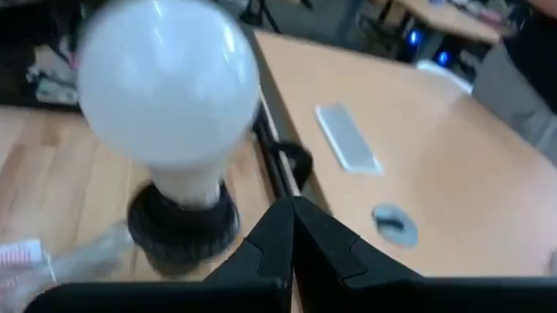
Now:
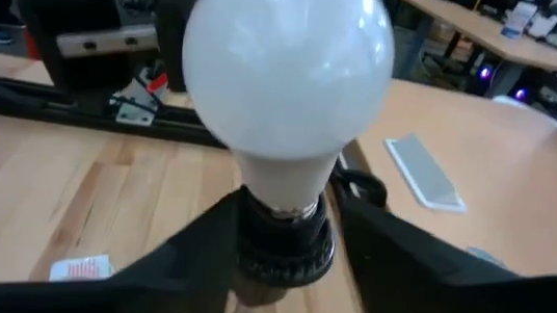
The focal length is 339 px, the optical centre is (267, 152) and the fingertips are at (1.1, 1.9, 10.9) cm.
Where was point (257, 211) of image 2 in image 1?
[164, 203]
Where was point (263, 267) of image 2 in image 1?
[173, 250]
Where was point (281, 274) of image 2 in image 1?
[188, 254]
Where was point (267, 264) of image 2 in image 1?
[176, 247]
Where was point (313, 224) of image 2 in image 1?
[217, 206]
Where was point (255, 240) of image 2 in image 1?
[164, 228]
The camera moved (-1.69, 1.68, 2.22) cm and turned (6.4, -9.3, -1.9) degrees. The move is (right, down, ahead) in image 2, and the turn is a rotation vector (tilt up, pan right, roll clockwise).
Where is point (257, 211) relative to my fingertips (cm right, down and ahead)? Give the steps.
Match in image 1: (164, 203)
Lens distortion: small
Without the rotation = (164, 203) rotated by (-6.4, 9.3, 1.9) degrees = (218, 238)
Disparity in x = 218 - 257 = -39 px
Pixels from centre = 218 - 267 = -49 px
Depth = (focal length · move right - pixels from centre · move ahead) / disparity = (339 · (-1.69) - (-49) · 2.22) / (-39) = (-572.91 - (-108.78)) / (-39) = -464.13 / (-39) = 11.9 cm
Right of the camera = (x - centre x) · depth / focal length = (257 - 267) · 11.9 / 339 = -0.4 cm
Down from the camera = (y - centre y) · depth / focal length = (211 - 152) · 11.9 / 339 = 2.1 cm
From the fingertips = (right, down, depth) - fingertips = (-0.4, 2.1, 11.9) - (1.1, 1.9, 10.9) = (-1.5, 0.2, 1.0) cm
Between the fingers? maybe
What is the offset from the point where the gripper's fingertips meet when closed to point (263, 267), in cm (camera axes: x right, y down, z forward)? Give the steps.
Match in image 1: (173, 250)
Lens distortion: small
Without the rotation = (173, 250) rotated by (-6.4, 9.3, 1.9) degrees = (224, 286)
Disparity in x = 224 - 263 = -39 px
Pixels from centre = 224 - 267 = -43 px
Depth = (focal length · move right - pixels from centre · move ahead) / disparity = (339 · (-1.69) - (-43) · 2.22) / (-39) = (-572.91 - (-95.46)) / (-39) = -477.45 / (-39) = 12.2 cm
Right of the camera = (x - centre x) · depth / focal length = (263 - 267) · 12.2 / 339 = -0.1 cm
Down from the camera = (y - centre y) · depth / focal length = (267 - 152) · 12.2 / 339 = 4.1 cm
From the fingertips = (right, down, depth) - fingertips = (-0.1, 4.1, 12.2) - (1.1, 1.9, 10.9) = (-1.2, 2.2, 1.3) cm
Between the fingers? no
